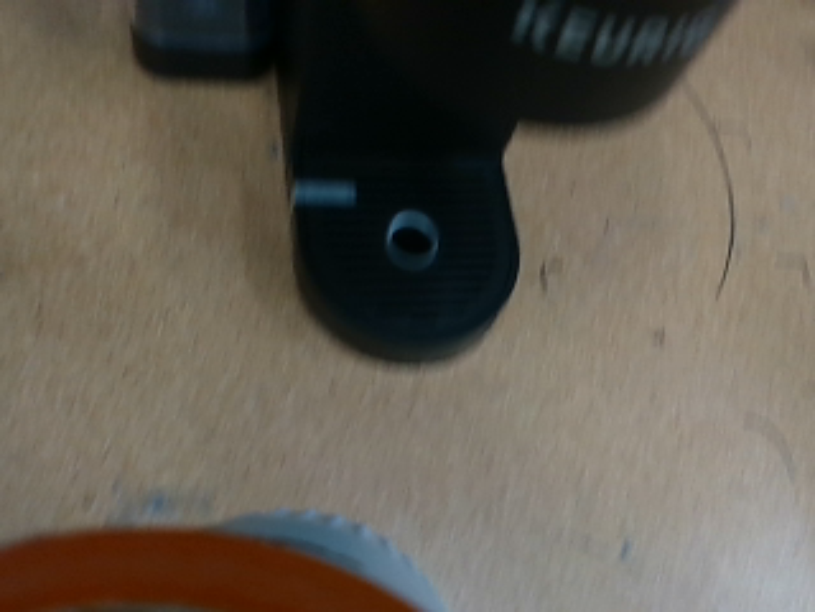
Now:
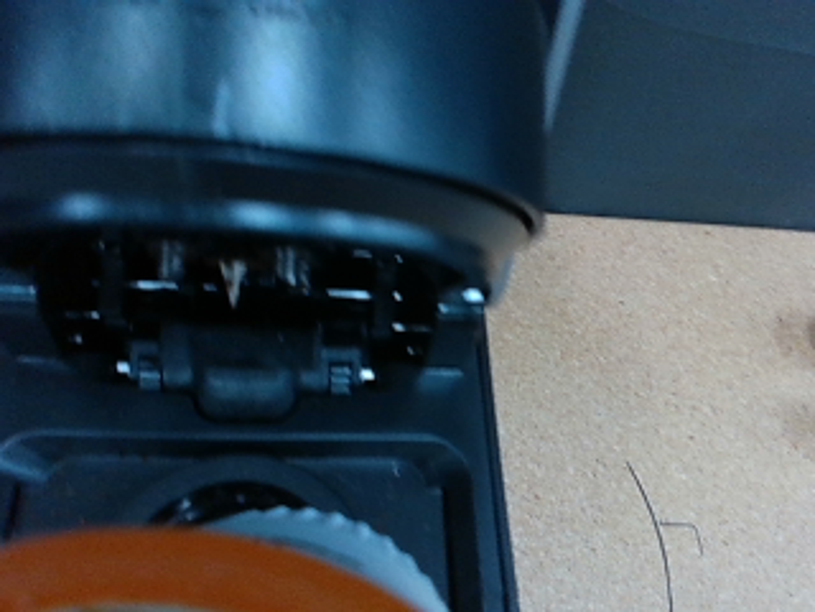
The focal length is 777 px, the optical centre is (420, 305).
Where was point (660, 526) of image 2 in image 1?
[715, 135]
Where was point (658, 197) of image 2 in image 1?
out of view
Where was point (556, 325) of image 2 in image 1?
out of view
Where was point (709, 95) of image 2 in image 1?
out of view
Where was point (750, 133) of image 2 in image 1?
out of view
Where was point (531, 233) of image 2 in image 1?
out of view
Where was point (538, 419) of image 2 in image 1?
hidden
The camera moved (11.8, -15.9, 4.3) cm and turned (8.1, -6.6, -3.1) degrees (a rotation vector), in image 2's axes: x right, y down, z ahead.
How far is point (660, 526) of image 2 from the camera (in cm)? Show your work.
In image 1: (715, 135)
Lens distortion: small
Corrected for the turn = (715, 135) rotated by (-8.1, 6.6, 3.1) degrees = (822, 261)
Parallax in y = 261 - 526 = -265 px
Pixels from centre = 261 - 305 = -44 px
Depth = (focal length × move down - pixels from centre × move ahead) / parallax = (777 × (-15.9) - (-44) × 4.3) / (-265) = (-12354.3 - (-189.2)) / (-265) = -12165.1 / (-265) = 45.9 cm
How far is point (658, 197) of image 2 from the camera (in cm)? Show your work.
In image 1: out of view, so can't triangulate
Depth ≈ 56.2 cm
